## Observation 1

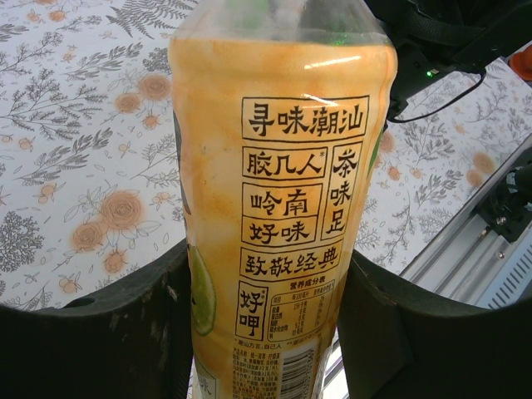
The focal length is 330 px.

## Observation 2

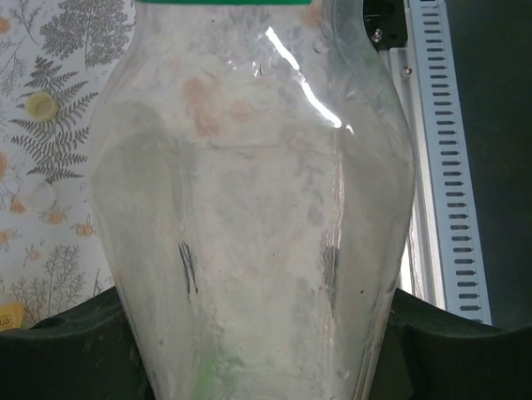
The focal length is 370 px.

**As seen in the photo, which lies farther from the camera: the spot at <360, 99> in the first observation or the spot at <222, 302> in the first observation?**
spot at <222, 302> in the first observation

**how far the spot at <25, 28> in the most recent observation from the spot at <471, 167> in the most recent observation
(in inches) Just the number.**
20.5

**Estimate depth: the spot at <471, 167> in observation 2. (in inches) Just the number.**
14.9

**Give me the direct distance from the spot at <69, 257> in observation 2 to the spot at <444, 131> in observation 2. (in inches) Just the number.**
15.9

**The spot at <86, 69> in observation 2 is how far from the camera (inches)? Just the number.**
16.1

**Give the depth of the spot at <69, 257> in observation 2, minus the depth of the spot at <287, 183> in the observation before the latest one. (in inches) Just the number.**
11.2

